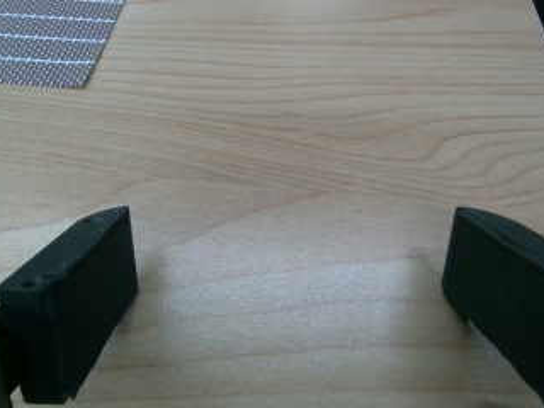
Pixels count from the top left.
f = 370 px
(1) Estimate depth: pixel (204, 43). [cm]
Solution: Maybe 14.4 centimeters.
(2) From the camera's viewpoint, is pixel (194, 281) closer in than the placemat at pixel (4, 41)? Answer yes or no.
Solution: Yes
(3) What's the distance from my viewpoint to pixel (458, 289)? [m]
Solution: About 0.090 meters.
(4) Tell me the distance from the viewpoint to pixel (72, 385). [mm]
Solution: 62 millimeters, roughly.
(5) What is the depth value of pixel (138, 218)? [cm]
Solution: Looks like 10.8 centimeters.
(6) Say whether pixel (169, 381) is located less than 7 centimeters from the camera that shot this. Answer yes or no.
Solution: No
